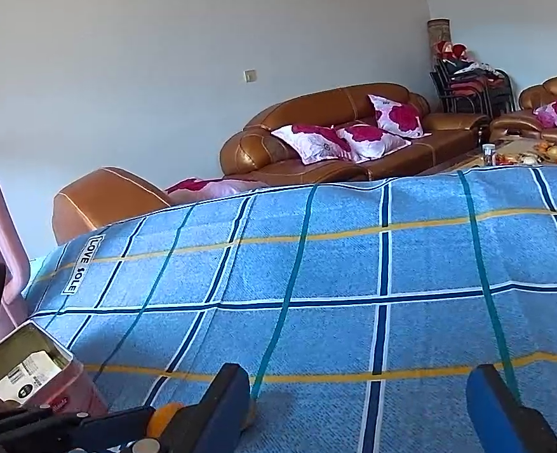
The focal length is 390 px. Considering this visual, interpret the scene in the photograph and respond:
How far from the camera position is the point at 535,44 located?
3.004 meters

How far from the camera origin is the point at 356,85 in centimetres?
311.1

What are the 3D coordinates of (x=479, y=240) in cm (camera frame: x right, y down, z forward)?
(16.5, 0.9, 29.3)

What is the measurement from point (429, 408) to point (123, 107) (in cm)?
250.7

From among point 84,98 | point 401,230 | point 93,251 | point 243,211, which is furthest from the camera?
point 84,98

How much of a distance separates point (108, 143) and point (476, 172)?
2336 mm

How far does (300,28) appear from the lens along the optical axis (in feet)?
9.634

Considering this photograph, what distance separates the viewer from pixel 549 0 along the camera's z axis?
270.7 cm

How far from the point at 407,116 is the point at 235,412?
3.149 m

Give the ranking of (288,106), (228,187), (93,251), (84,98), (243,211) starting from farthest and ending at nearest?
(288,106) > (84,98) > (228,187) > (93,251) > (243,211)

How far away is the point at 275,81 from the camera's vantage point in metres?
2.878

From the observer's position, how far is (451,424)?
163 mm

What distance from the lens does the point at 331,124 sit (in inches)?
108.89

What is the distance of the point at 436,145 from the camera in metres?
2.587

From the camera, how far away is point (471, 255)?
28.8 centimetres

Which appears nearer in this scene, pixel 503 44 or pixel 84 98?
pixel 84 98

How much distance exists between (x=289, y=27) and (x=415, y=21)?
171.6 cm

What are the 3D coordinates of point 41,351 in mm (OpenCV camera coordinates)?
(-252, 117, 335)

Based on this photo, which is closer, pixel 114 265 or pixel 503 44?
pixel 114 265

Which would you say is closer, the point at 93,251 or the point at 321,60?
the point at 93,251

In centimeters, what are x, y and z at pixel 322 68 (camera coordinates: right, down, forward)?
(32.8, -134.0, 311.2)

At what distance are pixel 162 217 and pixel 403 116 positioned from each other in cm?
281.3

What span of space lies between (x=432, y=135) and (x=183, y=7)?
212.3 centimetres
